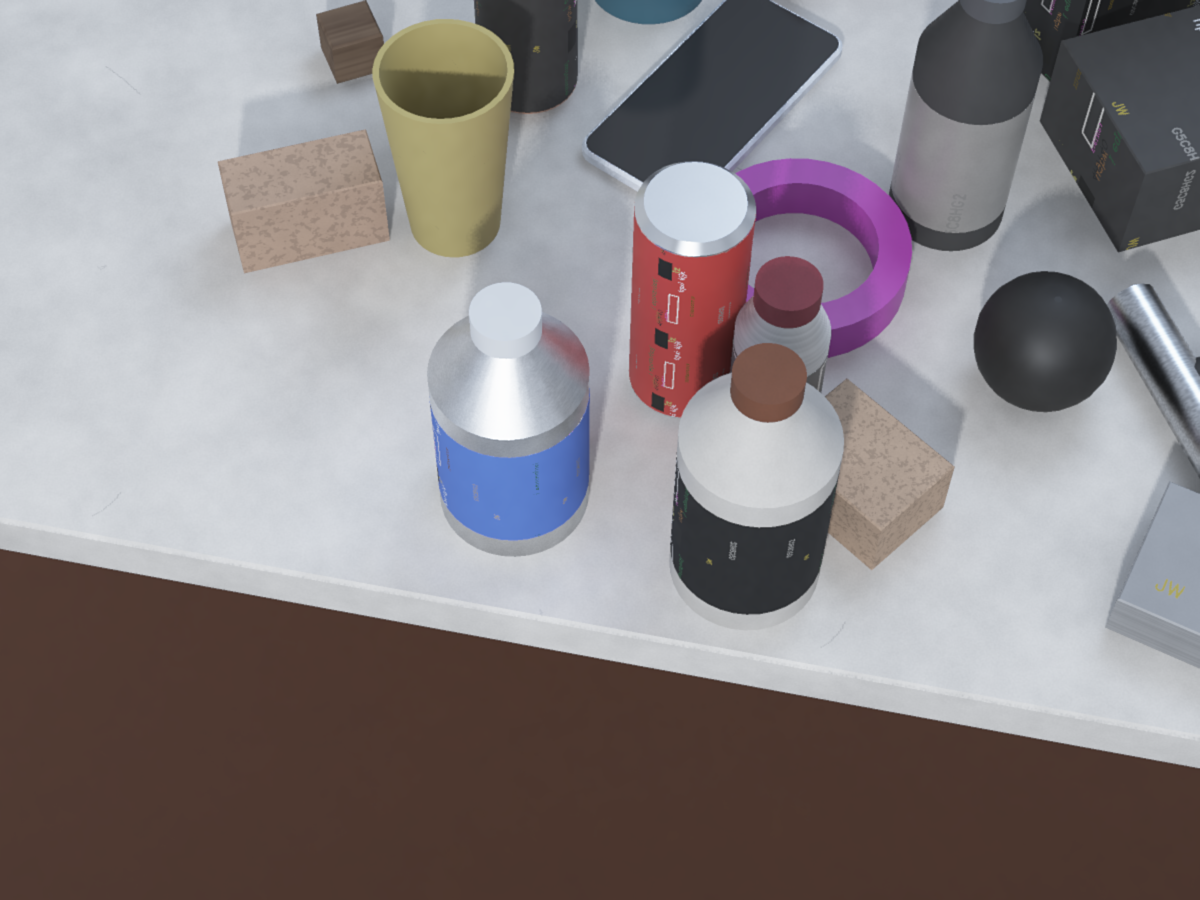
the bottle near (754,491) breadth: 6.7 cm
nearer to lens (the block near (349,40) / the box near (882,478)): The box
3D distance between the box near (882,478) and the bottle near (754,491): 11.3 cm
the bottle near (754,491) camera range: 85.6 cm
